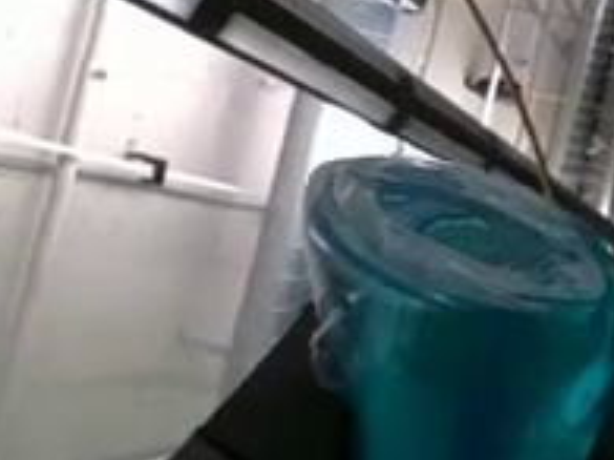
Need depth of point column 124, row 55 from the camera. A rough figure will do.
Its depth is about 3.14 m.

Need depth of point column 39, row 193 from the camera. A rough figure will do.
Its depth is about 2.98 m.

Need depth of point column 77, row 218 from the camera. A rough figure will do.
Its depth is about 3.16 m.

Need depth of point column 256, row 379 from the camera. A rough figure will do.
Its depth is about 0.09 m.

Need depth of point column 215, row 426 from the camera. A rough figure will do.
Its depth is about 0.08 m.

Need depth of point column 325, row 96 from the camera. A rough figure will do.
Its depth is about 2.69 m.

